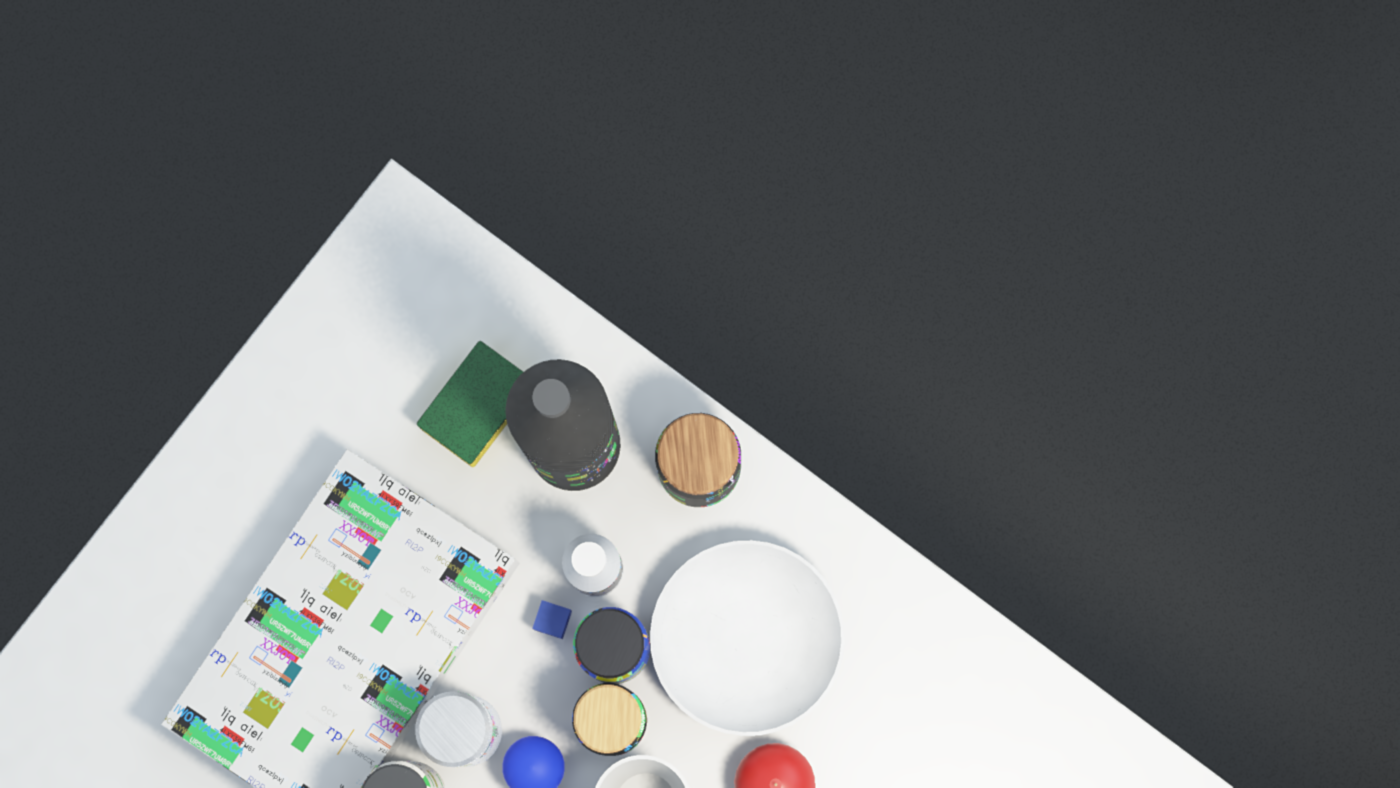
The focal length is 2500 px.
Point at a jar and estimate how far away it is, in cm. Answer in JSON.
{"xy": [611, 645], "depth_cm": 222.2}
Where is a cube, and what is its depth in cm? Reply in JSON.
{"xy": [552, 619], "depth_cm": 229.7}
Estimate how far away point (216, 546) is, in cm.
233.8
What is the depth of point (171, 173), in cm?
317.1
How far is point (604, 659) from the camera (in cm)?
222.0
